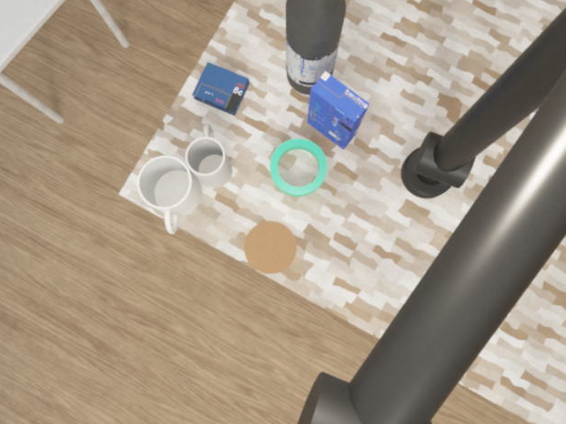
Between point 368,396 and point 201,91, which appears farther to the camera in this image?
point 201,91

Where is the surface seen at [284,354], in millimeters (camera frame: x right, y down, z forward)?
(5, 496, 1755)

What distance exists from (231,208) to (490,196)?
26.02 inches

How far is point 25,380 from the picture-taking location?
5.754ft

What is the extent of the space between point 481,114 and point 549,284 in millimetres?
451

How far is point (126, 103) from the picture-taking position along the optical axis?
188.9cm

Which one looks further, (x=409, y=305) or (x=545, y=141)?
(x=409, y=305)

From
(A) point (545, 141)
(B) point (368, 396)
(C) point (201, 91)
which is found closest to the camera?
(A) point (545, 141)

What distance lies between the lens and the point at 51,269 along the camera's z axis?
1806 mm

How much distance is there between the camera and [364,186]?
3.042 feet

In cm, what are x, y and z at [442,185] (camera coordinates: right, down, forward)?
(28.2, -4.8, 89.0)

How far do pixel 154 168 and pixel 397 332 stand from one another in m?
0.648

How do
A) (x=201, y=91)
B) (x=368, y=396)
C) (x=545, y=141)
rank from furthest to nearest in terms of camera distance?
(x=201, y=91)
(x=368, y=396)
(x=545, y=141)

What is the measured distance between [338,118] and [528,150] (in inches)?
20.96

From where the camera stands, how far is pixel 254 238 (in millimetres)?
913

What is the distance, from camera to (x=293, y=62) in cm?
84.2

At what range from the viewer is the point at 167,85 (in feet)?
6.221

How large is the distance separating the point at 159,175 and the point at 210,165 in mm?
94

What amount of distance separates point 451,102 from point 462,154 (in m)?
0.278

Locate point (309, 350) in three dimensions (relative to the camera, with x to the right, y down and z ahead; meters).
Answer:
(0.093, 0.484, 1.756)

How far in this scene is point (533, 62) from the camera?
480 millimetres

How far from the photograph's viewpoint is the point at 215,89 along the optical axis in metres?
0.930
